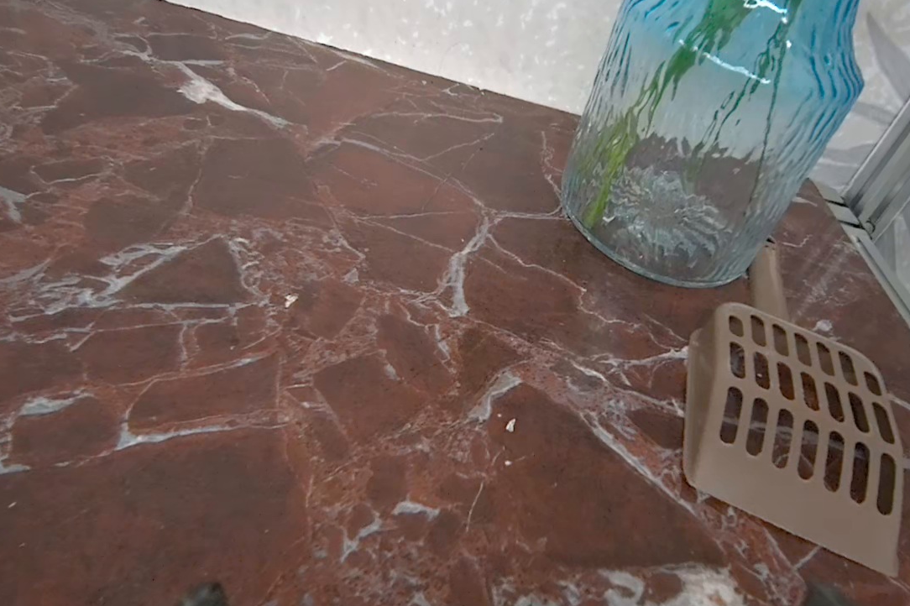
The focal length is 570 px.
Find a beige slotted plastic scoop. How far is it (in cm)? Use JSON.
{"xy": [792, 450], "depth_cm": 22.6}
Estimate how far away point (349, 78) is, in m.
0.384
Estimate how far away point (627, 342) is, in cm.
27.1
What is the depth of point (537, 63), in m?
0.454
